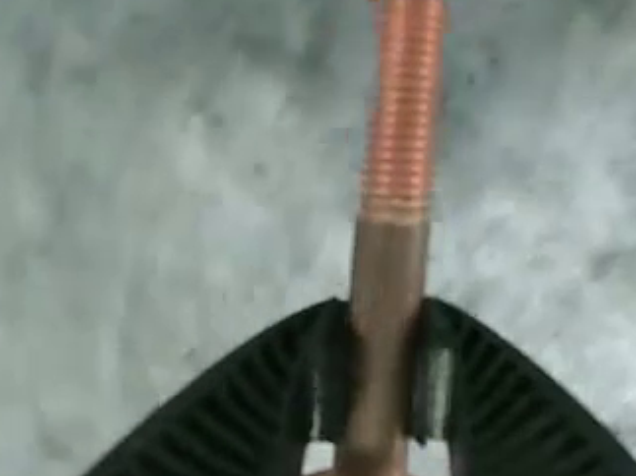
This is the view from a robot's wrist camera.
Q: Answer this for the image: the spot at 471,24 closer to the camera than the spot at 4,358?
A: Yes
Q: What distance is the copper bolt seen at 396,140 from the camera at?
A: Around 11.9 centimeters
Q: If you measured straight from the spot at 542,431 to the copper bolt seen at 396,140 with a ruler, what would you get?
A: Around 4.2 centimeters
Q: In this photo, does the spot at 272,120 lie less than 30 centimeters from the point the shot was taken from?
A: Yes
